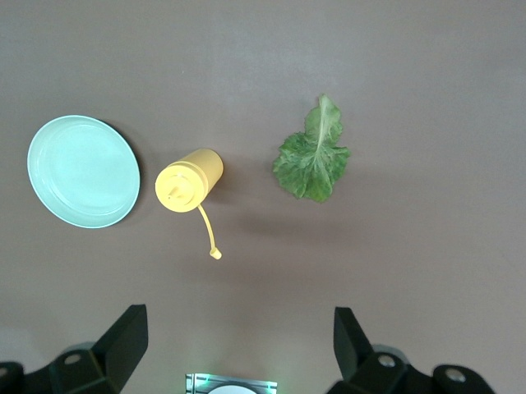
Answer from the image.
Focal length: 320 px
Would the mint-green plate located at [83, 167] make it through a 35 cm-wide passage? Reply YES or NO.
YES
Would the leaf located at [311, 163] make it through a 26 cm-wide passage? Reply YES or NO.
YES
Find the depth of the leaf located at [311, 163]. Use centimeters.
53 cm
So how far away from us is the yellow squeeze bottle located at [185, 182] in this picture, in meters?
0.39 m
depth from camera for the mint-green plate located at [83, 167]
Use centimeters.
56 cm
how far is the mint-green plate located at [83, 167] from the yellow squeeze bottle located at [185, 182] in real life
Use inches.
11 in
